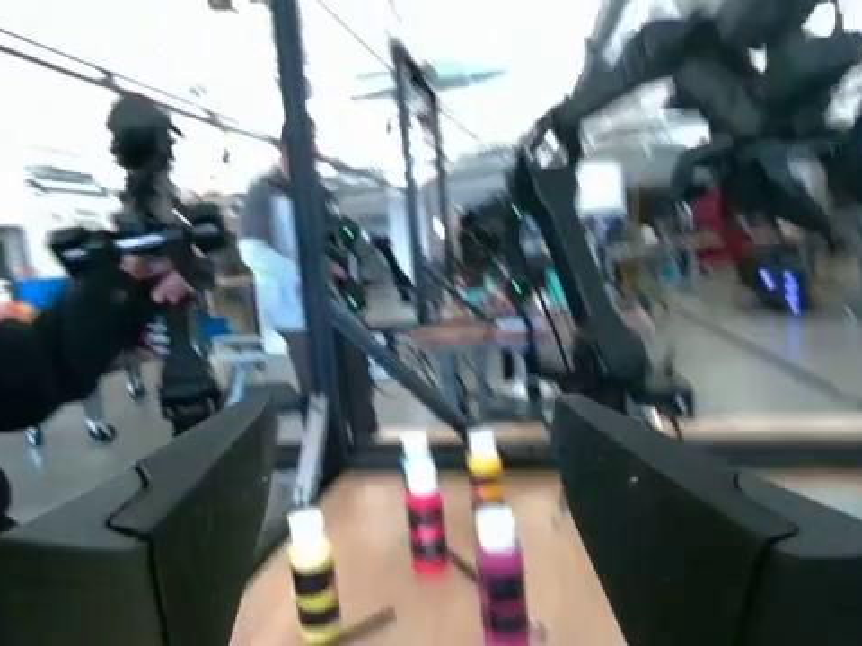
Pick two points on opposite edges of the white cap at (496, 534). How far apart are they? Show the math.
Physical size ≈ 3.2 cm
Edges: (496, 505), (496, 551)
Size in the image = 551 − 505 = 46 px
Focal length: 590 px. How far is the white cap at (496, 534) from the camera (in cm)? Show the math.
Distance = focal length × physical size ÷ size in the image = 590 × 3.2 ÷ 46 = 41.0 cm
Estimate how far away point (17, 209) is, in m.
4.504
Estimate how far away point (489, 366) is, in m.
3.417
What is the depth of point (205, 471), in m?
0.072
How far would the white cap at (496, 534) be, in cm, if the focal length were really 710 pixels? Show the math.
Distance = focal length × physical size ÷ size in the image = 710 × 3.2 ÷ 46 = 49.4 cm
